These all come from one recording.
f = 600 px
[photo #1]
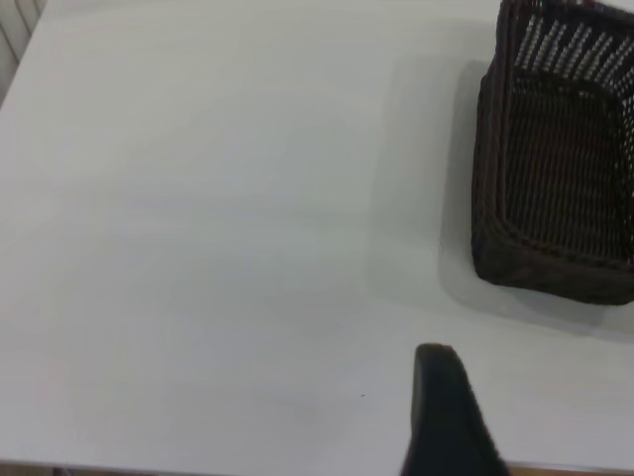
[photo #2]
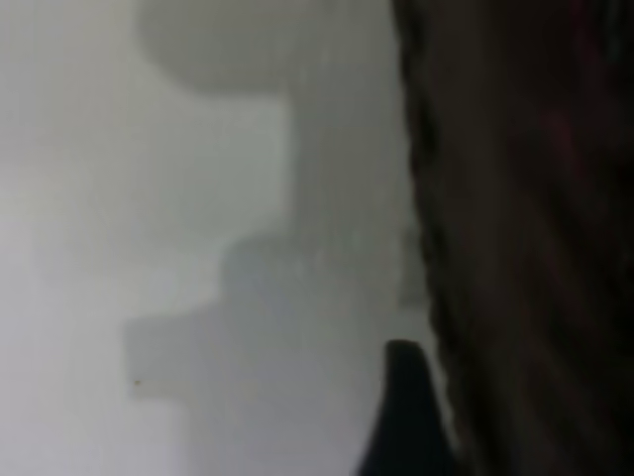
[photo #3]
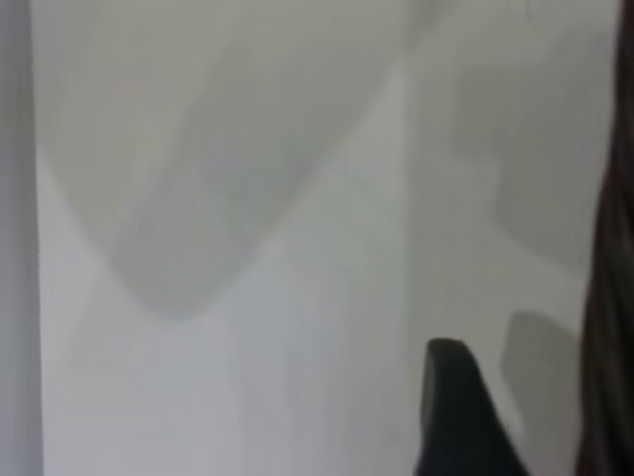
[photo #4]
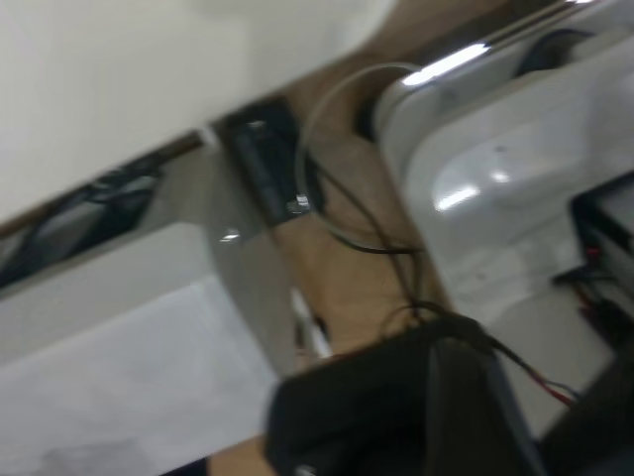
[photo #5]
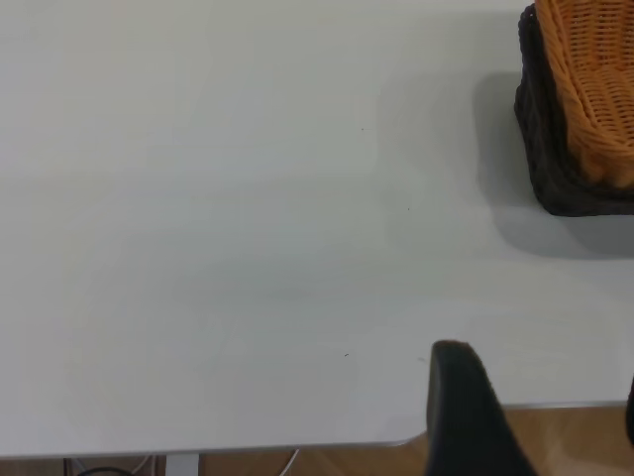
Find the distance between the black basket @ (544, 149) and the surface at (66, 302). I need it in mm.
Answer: 404 mm
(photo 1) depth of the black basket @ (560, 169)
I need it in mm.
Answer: 611 mm
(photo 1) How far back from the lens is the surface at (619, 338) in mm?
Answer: 535 mm
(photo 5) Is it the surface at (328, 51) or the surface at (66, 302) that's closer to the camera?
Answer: the surface at (66, 302)
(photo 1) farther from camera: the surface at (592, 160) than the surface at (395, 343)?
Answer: yes
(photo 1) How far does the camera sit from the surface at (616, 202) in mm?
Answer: 598 mm
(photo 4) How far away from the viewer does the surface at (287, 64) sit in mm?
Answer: 348 mm
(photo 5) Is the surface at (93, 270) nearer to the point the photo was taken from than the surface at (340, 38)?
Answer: yes
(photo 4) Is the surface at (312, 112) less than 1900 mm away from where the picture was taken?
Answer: yes
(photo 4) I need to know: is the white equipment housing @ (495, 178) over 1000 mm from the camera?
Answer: no
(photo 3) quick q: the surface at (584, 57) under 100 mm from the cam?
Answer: no
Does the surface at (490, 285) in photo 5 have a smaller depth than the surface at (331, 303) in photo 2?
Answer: no
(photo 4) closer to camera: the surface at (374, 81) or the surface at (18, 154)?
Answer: the surface at (18, 154)
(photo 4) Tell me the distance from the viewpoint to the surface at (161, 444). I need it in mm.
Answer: 886 mm
